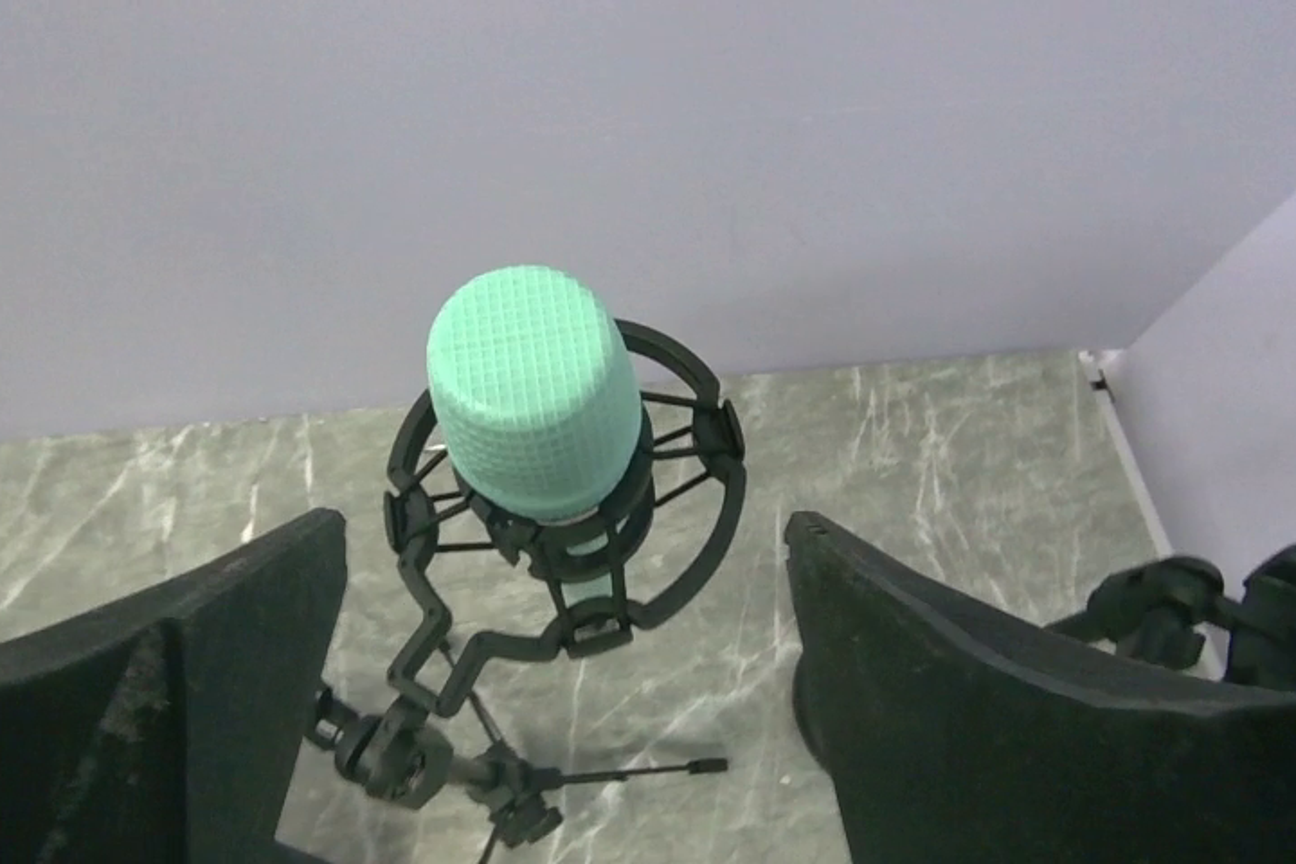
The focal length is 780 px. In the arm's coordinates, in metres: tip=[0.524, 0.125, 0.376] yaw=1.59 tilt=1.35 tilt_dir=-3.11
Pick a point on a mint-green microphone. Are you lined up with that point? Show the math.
Mint-green microphone: pixel (537, 387)
Spot straight below the gripper: (585, 603)
Offset right in the image ≈ -0.003 m
Offset up in the image ≈ 0.021 m
Image right, in the arm's axes = (cos(yaw), sin(yaw)) = (cos(1.59), sin(1.59)) = (-0.019, 1.000)
Image up, in the arm's axes = (-sin(yaw), cos(yaw)) = (-1.000, -0.019)
Move = offset right * image right + offset up * image up = -0.003 * (-0.019, 1.000) + 0.021 * (-1.000, -0.019) = (-0.021, -0.003) m
Goal = tip + move = (0.524, 0.125) + (-0.021, -0.003) = (0.503, 0.122) m
Distance to move = sqrt((-0.021)^2 + (-0.003)^2) = 0.021 m
Lined up (within 0.02 m)? 0.021 >= 0.02, so no
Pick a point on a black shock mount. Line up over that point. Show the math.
Black shock mount: pixel (607, 540)
Spot straight below the gripper: (585, 603)
Offset right in the image ≈ 0.006 m
Offset up in the image ≈ 0.015 m
Image right, in the arm's axes = (cos(yaw), sin(yaw)) = (cos(1.59), sin(1.59)) = (-0.019, 1.000)
Image up, in the arm's axes = (-sin(yaw), cos(yaw)) = (-1.000, -0.019)
Move = offset right * image right + offset up * image up = 0.006 * (-0.019, 1.000) + 0.015 * (-1.000, -0.019) = (-0.015, 0.006) m
Goal = tip + move = (0.524, 0.125) + (-0.015, 0.006) = (0.509, 0.131) m
Distance to move = sqrt((-0.015)^2 + 0.006^2) = 0.016 m
Lined up before the move (within 0.02 m)? 0.016 < 0.02, so yes
